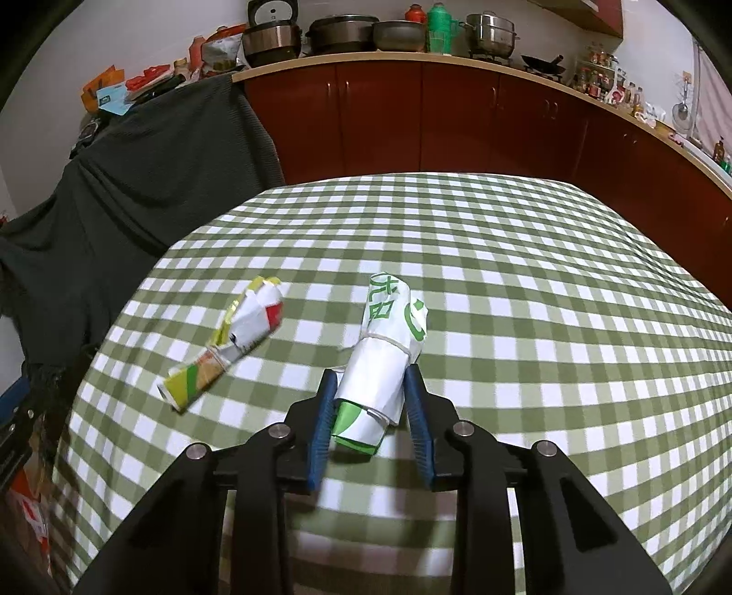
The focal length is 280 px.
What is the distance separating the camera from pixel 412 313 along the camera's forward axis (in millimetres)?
135

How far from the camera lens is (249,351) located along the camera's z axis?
15.4cm

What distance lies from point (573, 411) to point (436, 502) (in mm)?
91

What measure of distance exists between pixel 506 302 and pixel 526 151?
56.88 inches

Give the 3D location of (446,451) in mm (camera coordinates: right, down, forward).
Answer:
(22, 41, 70)

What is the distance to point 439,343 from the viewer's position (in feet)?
0.498

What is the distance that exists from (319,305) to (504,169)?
4.733ft

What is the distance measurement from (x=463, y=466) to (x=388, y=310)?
0.081 m

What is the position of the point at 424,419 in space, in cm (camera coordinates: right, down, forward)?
(1.8, 3.6, 8.4)

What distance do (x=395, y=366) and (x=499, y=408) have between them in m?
0.063

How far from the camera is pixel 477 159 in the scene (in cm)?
115.0

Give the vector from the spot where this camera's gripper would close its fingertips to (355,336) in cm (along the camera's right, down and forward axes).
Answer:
(-0.9, -2.0, 2.8)

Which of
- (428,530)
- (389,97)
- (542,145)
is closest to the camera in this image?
(428,530)

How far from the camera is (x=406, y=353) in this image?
0.124 metres

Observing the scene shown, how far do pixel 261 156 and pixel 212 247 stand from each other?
955mm

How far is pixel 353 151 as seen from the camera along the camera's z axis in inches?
41.64

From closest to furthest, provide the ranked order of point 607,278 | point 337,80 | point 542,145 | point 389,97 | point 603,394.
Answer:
point 603,394, point 607,278, point 337,80, point 389,97, point 542,145

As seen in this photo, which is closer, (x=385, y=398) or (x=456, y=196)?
(x=385, y=398)

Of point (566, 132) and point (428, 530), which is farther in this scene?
point (566, 132)

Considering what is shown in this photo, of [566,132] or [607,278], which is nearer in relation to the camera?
[607,278]

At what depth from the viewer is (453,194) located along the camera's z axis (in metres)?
0.304

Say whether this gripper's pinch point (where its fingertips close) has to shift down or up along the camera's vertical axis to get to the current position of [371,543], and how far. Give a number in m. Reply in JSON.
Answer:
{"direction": "down", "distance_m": 0.064}

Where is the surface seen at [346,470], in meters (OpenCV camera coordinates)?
(-0.011, 0.073, 0.112)

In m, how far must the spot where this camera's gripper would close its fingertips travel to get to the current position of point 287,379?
0.047

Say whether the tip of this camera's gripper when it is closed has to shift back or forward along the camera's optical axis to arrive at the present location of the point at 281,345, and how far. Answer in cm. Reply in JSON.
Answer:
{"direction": "forward", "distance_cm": 2.7}

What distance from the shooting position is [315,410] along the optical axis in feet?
0.294

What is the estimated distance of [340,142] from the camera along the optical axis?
3.324ft
